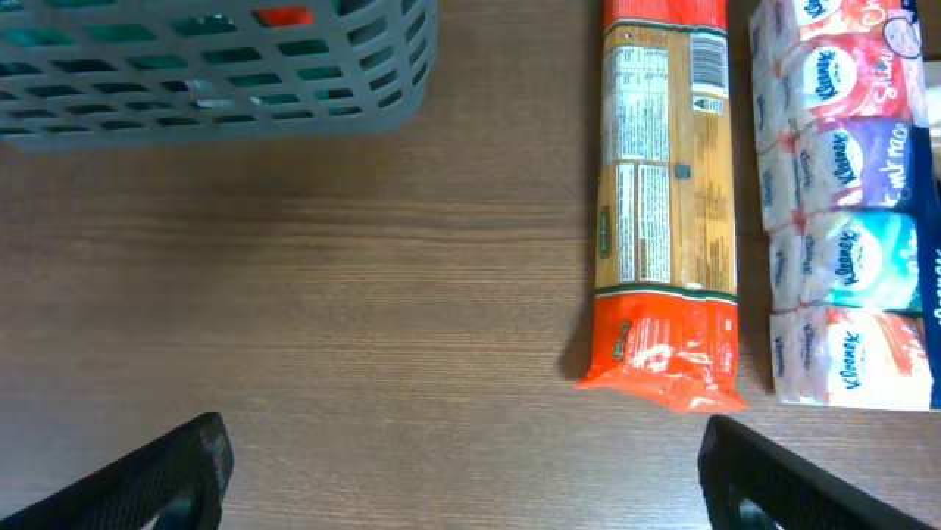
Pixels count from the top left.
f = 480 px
Is the pixel column number of the orange pack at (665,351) lower than that of the image's centre column?
Answer:
no
Which half of the frame is the better place to drop a tool that must not touch the orange pack, left or right?
Answer:
left
Would panning the wrist camera slightly right bring the crinkly bag at (854,152) nearer the image centre?
Answer:
yes
